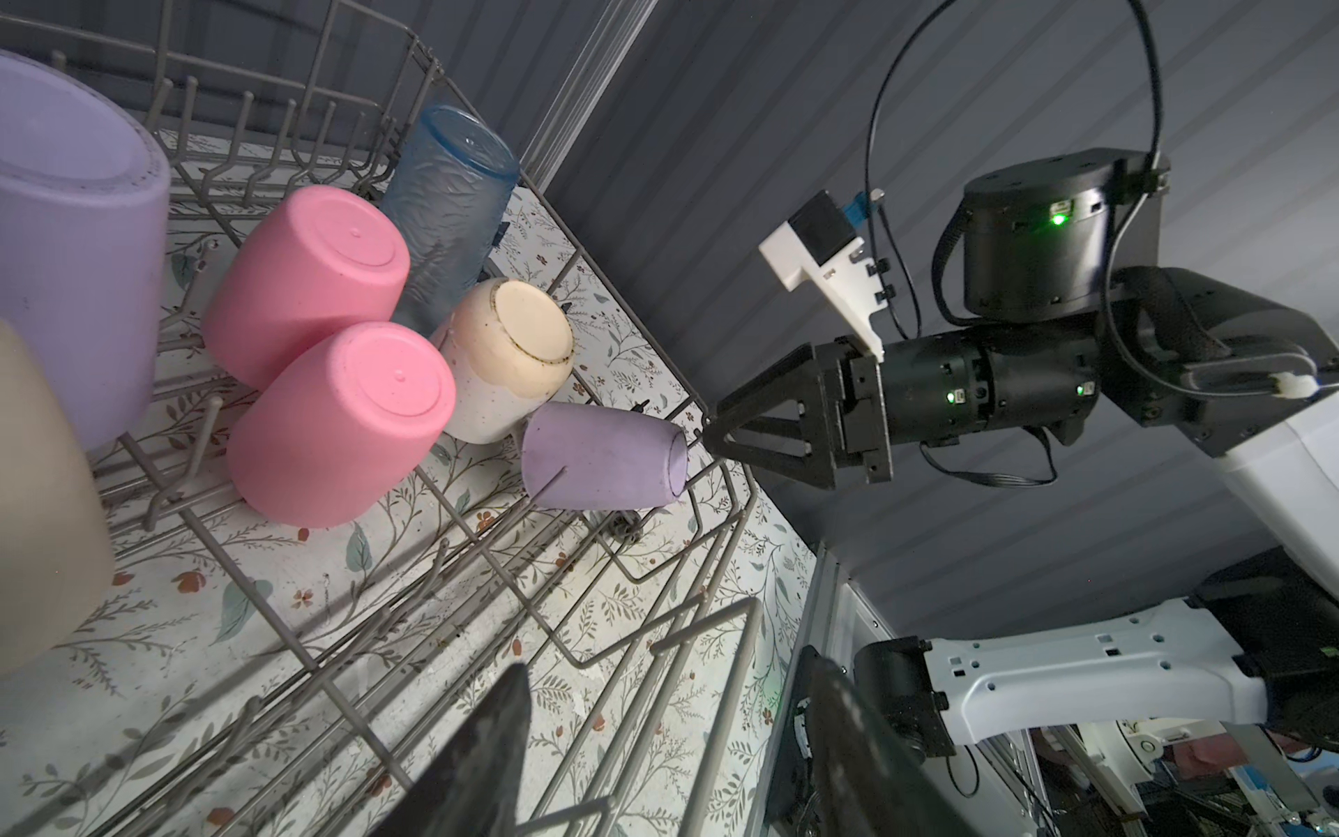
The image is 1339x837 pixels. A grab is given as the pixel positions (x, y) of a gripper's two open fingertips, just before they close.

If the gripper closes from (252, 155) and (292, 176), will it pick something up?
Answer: No

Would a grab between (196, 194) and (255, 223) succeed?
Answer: No

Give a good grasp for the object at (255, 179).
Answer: [[256, 126], [305, 154]]

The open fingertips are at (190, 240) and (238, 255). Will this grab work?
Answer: No

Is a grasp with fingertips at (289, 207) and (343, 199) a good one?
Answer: No

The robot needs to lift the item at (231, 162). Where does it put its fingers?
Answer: [[210, 128], [263, 151]]

